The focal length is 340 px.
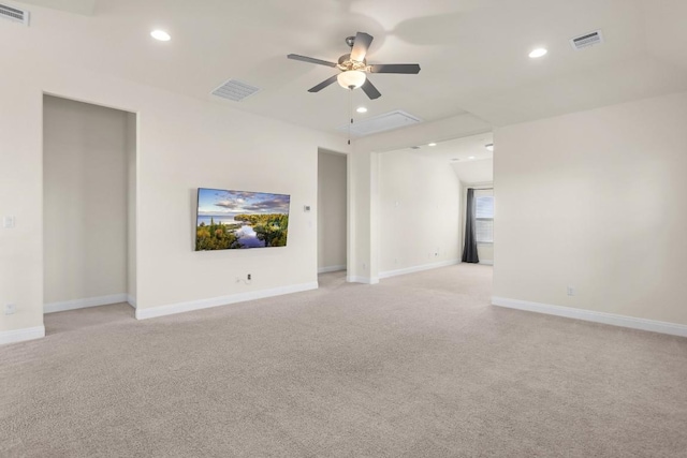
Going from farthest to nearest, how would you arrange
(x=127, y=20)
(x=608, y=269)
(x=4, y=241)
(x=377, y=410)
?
(x=608, y=269), (x=4, y=241), (x=127, y=20), (x=377, y=410)

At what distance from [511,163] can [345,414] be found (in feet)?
15.1

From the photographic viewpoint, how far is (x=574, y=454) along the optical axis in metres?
1.96

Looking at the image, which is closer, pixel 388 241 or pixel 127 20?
pixel 127 20

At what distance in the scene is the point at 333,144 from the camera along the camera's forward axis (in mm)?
7113

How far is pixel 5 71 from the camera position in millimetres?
3693

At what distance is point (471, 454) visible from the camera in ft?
6.46

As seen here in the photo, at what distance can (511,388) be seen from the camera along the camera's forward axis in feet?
8.93

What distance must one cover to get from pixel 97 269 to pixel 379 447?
541cm

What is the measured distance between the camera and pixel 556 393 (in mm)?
2652

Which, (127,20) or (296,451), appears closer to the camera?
(296,451)

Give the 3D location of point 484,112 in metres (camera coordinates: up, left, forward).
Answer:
(1.73, -2.09, 5.02)

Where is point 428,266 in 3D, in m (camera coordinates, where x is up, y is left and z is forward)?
(-1.06, -2.42, 9.61)

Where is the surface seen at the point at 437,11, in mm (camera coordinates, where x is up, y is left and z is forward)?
(1782, -768, 2777)

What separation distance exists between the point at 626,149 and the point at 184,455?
5.65 m

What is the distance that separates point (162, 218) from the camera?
4.81 metres

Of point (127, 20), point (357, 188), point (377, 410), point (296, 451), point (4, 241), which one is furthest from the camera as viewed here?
point (357, 188)

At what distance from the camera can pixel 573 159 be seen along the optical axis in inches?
188

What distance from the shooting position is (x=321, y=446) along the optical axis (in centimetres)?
203

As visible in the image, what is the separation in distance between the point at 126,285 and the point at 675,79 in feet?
26.3

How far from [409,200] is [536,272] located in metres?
4.29

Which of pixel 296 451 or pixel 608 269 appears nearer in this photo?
pixel 296 451

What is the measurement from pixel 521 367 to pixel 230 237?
13.7ft
